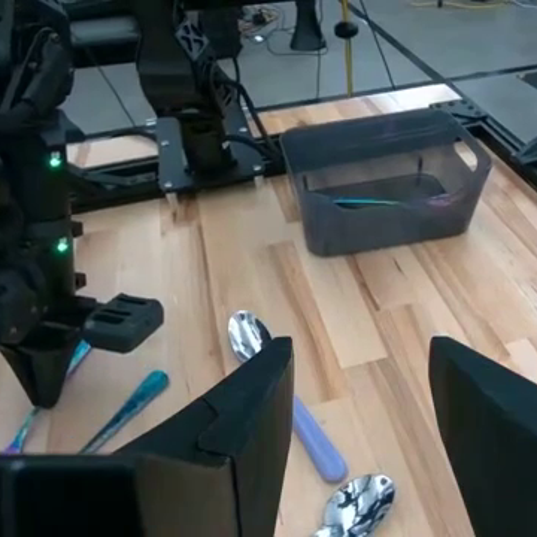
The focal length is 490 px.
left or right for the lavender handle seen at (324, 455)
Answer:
From what I can see, left.
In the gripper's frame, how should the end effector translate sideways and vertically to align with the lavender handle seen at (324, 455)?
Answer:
It's 0.4 inches to the left and 7.3 inches down.
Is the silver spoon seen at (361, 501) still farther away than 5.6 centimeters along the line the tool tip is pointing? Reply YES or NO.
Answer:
YES
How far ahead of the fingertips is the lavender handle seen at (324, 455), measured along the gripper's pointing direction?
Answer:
About 6.9 inches.
